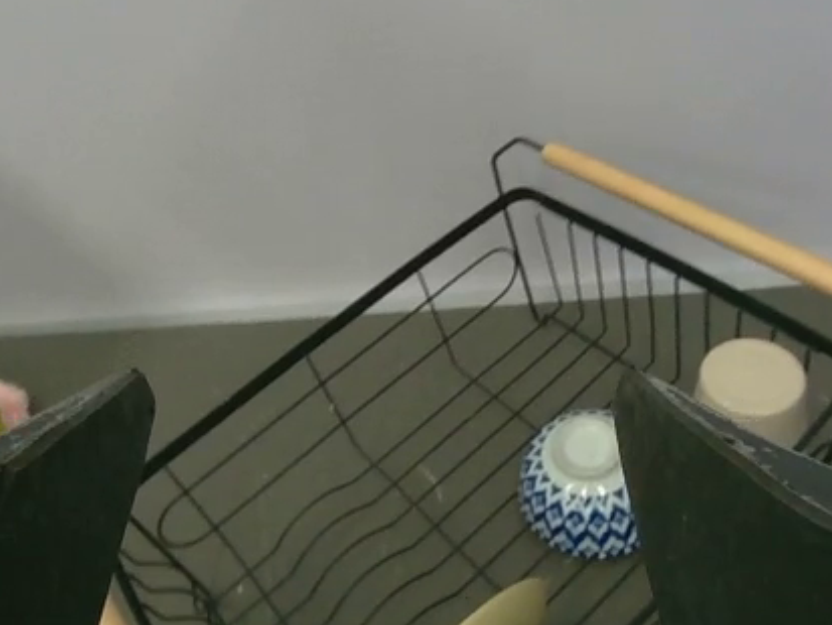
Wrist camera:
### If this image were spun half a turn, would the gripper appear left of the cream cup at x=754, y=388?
no

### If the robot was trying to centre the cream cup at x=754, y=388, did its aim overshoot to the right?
no

